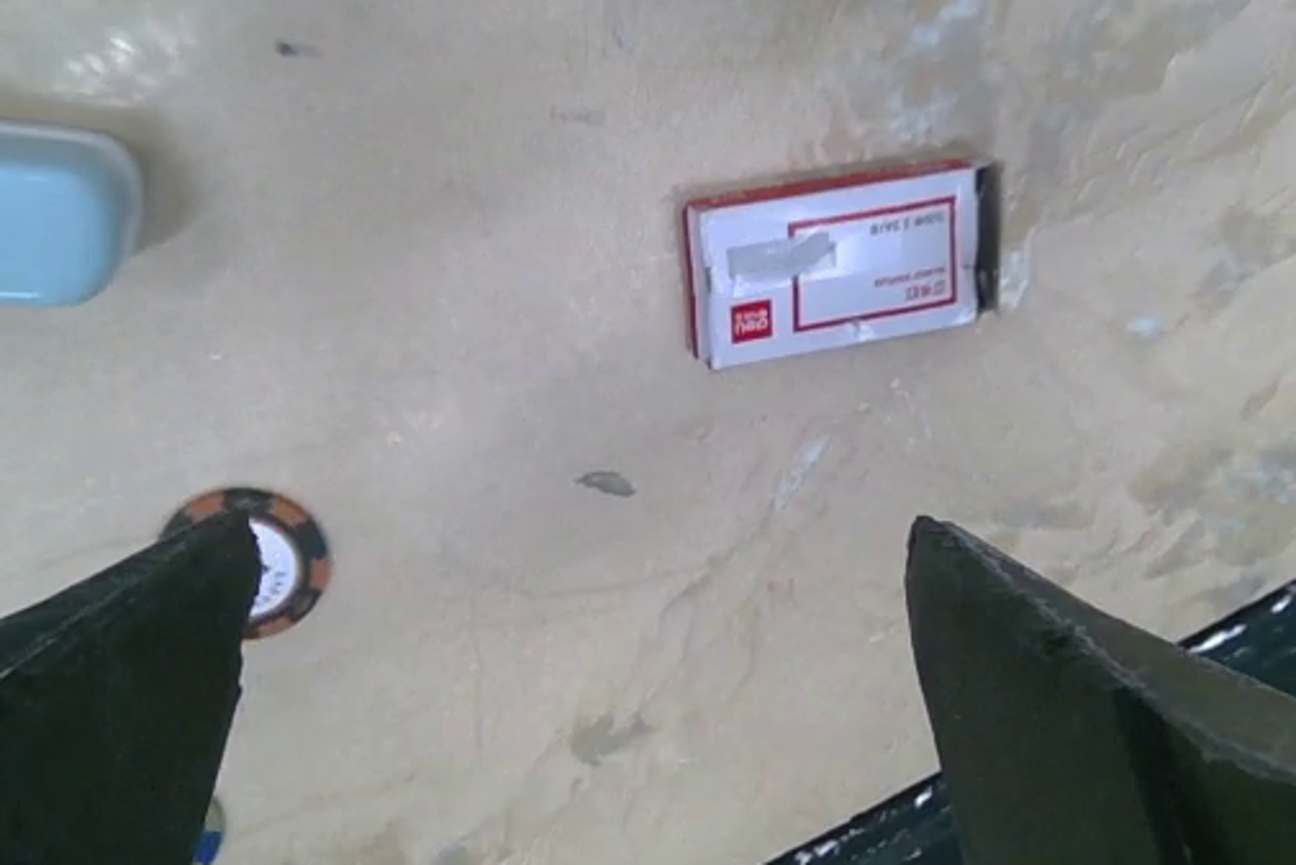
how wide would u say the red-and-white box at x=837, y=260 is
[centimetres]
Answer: around 4 centimetres
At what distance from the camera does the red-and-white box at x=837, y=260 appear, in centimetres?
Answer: around 26 centimetres
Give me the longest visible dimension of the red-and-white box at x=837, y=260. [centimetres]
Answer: around 8 centimetres
